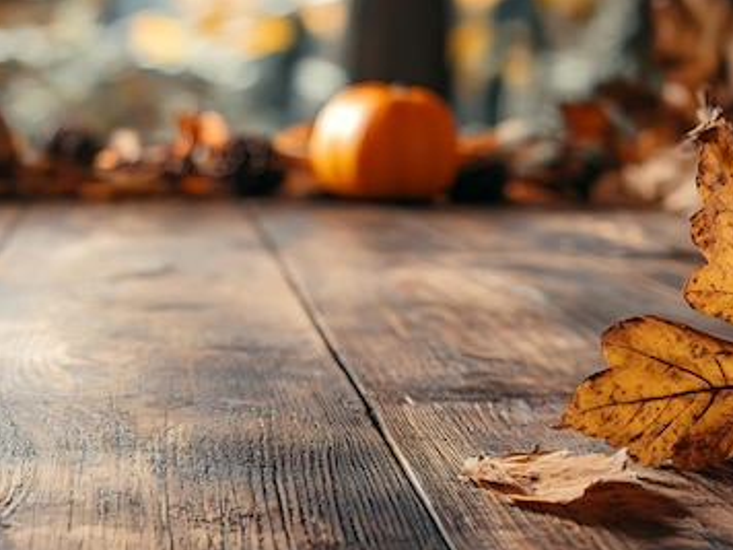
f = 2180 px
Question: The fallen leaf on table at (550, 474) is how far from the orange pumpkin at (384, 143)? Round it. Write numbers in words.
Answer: eighty centimetres

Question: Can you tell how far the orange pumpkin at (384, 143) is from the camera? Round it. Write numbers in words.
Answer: one hundred forty-seven centimetres

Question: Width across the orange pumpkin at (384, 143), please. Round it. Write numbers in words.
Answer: ten centimetres

